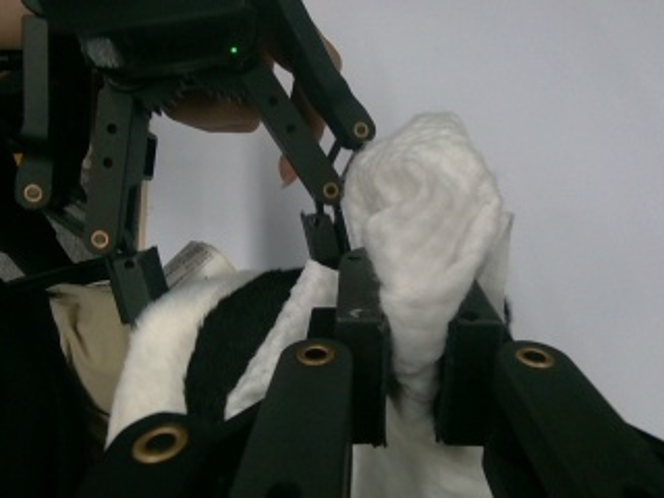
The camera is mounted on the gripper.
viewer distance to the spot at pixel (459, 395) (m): 0.08
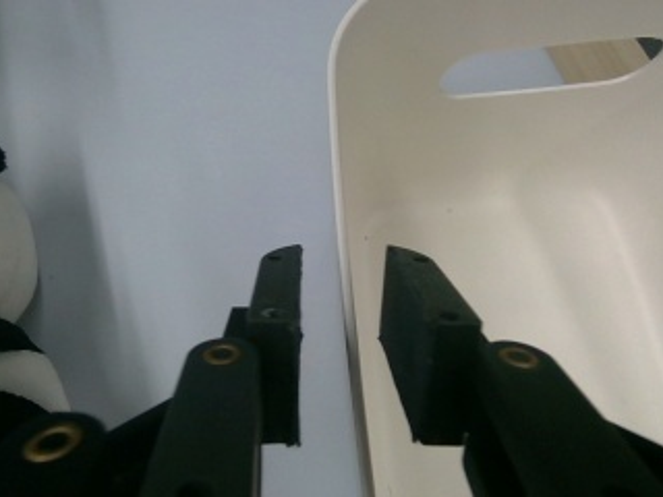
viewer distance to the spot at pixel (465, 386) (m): 0.08
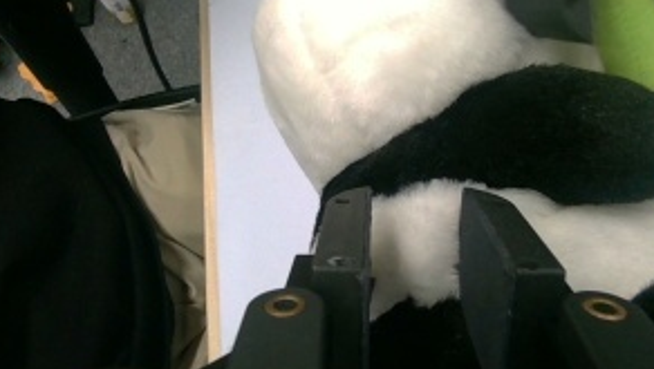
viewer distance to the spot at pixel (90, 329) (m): 0.31
